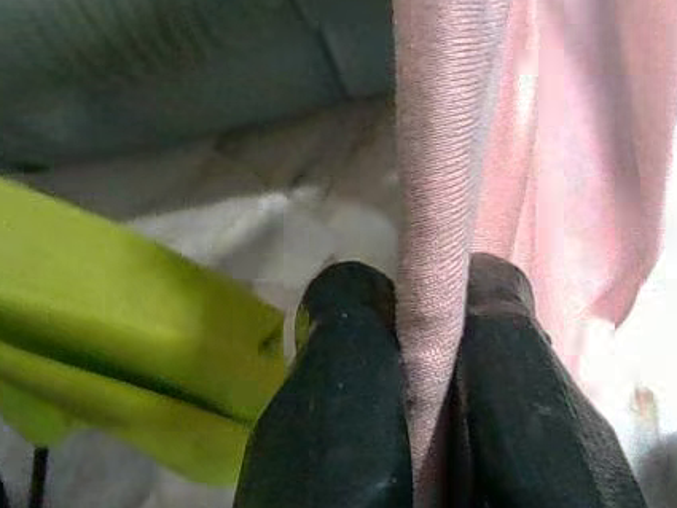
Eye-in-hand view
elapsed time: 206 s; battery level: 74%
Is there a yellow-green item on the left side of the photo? Yes, there is a yellow-green item on the left side.
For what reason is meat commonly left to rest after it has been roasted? Meat is rested so that it retains more of its juices when it is carved.
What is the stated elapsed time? 206 s
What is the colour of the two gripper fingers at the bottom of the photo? The two gripper fingers are black.
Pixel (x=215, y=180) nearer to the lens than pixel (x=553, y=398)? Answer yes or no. No
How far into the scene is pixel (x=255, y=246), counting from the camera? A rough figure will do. 893 mm
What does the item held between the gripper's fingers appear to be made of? Ribbed or knitted fabric
